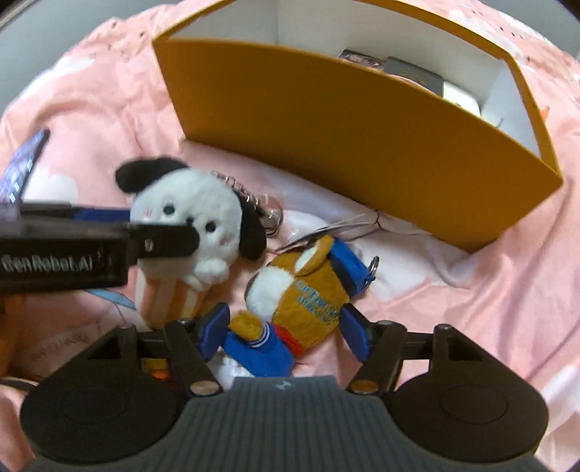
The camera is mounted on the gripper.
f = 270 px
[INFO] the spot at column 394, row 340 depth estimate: 7.8 cm
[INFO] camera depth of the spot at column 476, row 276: 18.0 cm
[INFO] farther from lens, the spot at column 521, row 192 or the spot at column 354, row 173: the spot at column 354, row 173
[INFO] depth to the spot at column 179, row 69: 15.4 cm
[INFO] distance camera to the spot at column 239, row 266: 18.9 cm
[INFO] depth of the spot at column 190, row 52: 13.8 cm
